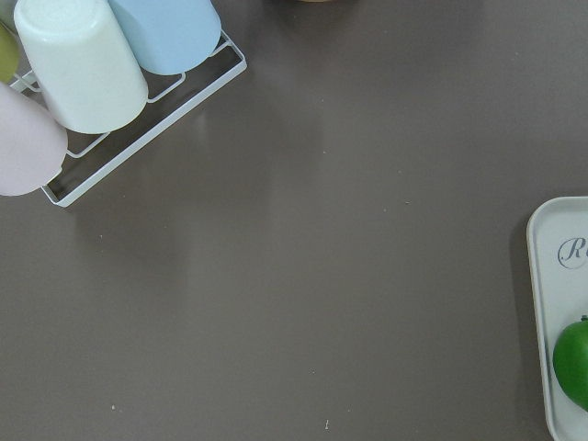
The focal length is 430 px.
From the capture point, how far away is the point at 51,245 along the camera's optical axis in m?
0.40

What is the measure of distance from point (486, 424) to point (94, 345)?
348mm

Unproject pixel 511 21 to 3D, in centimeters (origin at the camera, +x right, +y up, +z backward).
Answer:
(21.3, 19.8, -41.9)

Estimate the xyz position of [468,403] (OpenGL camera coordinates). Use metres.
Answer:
(0.148, -0.154, -0.363)

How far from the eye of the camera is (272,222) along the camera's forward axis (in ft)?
1.30

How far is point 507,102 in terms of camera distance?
1.331ft

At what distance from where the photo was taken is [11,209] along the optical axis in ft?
1.34

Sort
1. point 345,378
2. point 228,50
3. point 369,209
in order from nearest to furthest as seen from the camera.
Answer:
point 345,378
point 369,209
point 228,50

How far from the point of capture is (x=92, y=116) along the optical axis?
0.31m

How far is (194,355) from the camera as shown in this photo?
1.243 ft

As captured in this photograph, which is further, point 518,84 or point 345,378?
point 518,84

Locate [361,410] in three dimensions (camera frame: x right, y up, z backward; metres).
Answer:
(0.057, -0.160, -0.366)

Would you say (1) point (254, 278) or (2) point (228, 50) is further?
(2) point (228, 50)

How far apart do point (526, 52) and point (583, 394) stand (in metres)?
0.31

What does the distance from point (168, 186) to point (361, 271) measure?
19.7 centimetres

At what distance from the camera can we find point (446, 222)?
389 mm

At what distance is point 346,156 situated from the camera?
1.324 feet

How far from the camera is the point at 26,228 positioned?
0.41m

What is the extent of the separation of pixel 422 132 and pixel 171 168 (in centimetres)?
24.1

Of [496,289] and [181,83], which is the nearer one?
[496,289]

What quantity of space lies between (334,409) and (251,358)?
0.08 m

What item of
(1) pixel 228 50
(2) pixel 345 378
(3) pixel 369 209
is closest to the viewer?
(2) pixel 345 378

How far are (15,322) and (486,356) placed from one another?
0.42 metres
